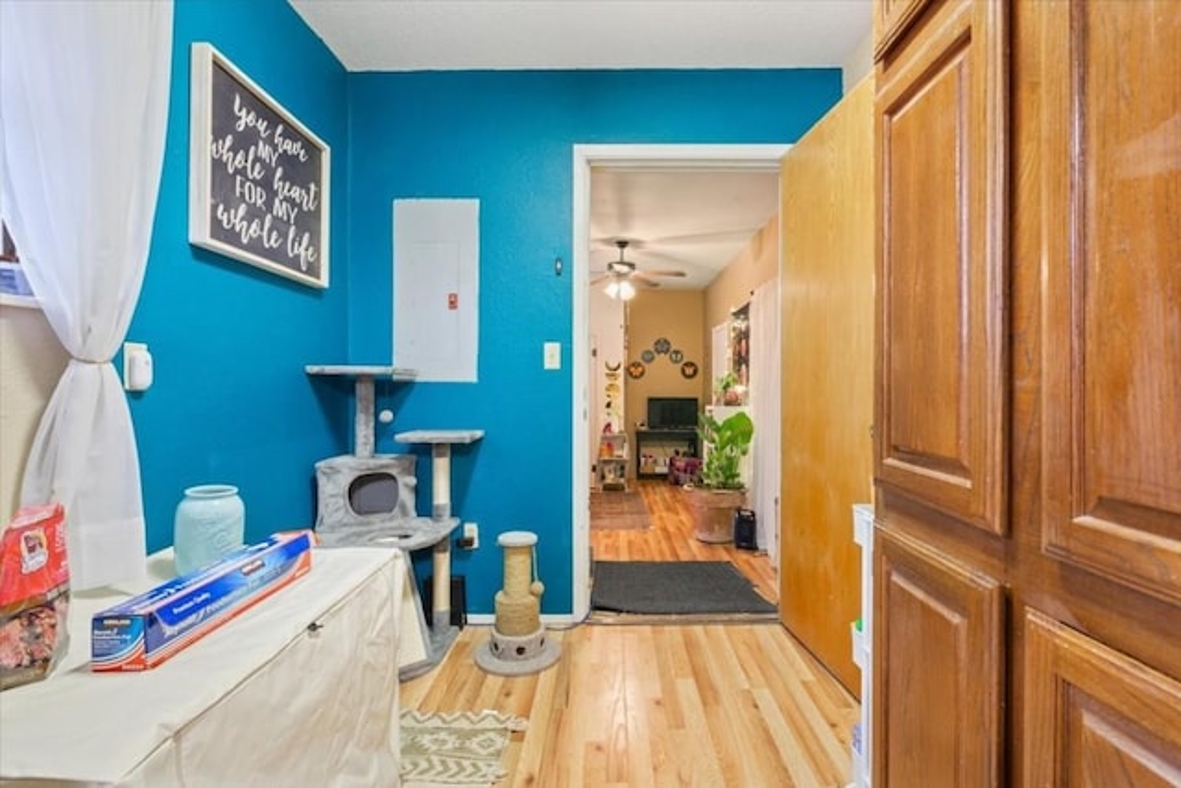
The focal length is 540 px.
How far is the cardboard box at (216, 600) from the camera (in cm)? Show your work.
Endpoints: (90, 656), (312, 555)
Real size ≈ 39.6 cm
Apparent size = √((312 - 90)² + (656 - 555)²) = 244 px
Distance from the camera = focal length · real size / apparent size = 540 · 39.6 / 244 = 87.6 cm
